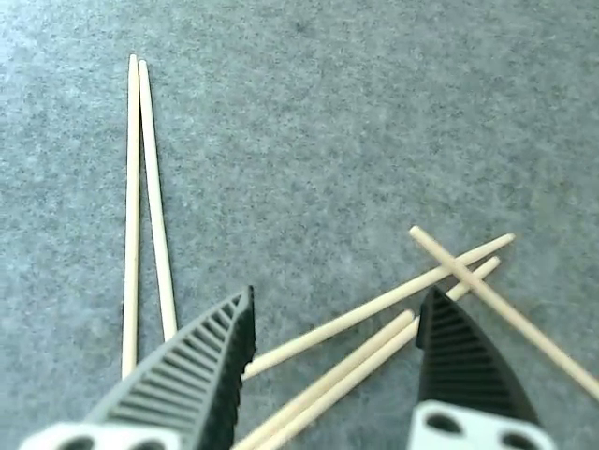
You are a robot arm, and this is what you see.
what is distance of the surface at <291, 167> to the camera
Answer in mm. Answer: The camera's distance to the surface at <291, 167> comes out to 195 mm.
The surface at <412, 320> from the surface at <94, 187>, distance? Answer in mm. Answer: The segment joining the surface at <412, 320> and the surface at <94, 187> has a length of 149 mm.
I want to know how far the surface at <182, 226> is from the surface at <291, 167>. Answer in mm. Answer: The direct distance between the surface at <182, 226> and the surface at <291, 167> works out to 55 mm.
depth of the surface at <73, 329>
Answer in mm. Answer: The surface at <73, 329> lies at roughly 176 mm from the camera.
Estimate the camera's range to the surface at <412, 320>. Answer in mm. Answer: The z-distance from the camera to the surface at <412, 320> is 182 mm.
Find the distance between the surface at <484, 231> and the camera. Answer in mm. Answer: The range from the camera to the surface at <484, 231> is 195 mm.
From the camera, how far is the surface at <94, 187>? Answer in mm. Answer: Along the camera's viewing axis, the surface at <94, 187> is 187 mm out.
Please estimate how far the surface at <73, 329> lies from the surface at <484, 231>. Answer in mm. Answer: The distance of the surface at <73, 329> from the surface at <484, 231> is about 183 mm.
